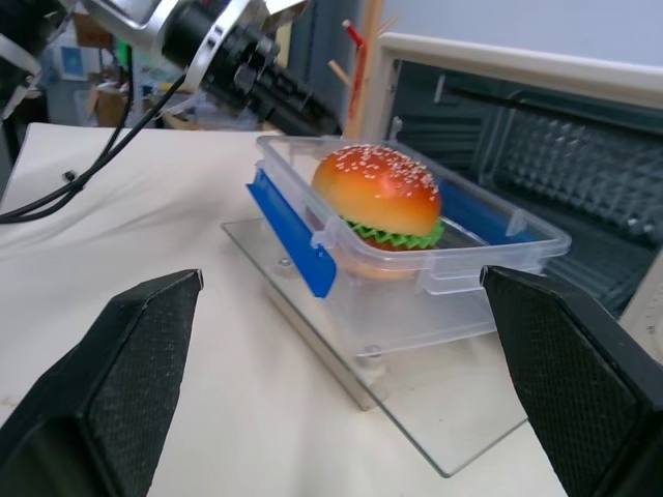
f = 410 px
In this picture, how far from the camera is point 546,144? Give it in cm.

Around 45.0 cm

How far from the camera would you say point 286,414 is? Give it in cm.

Around 21.6 cm

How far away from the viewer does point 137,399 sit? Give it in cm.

Around 6.6 cm

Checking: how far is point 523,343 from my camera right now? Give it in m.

Around 0.083 m

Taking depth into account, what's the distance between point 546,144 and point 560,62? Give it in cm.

Around 23.0 cm

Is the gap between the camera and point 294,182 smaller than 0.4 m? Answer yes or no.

Yes

